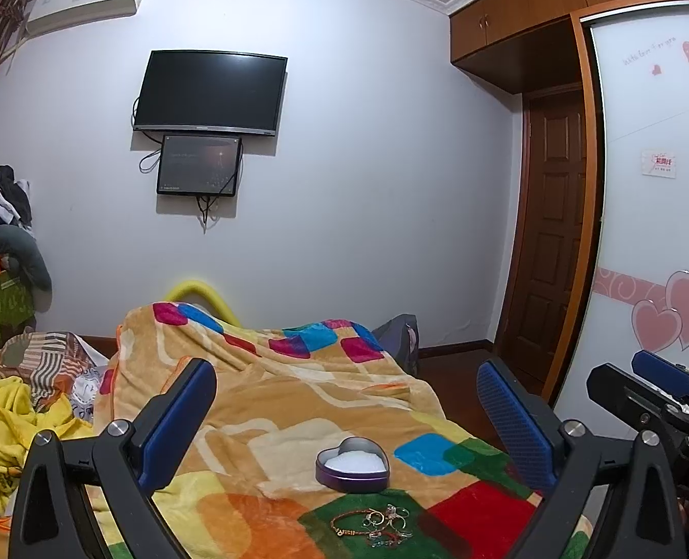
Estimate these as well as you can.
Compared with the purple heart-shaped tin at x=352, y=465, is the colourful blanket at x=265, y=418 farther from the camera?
Yep.
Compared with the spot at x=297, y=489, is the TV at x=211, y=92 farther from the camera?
Yep.
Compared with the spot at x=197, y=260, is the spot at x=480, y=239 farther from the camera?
Yep.
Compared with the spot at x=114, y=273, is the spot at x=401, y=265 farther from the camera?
Yep.
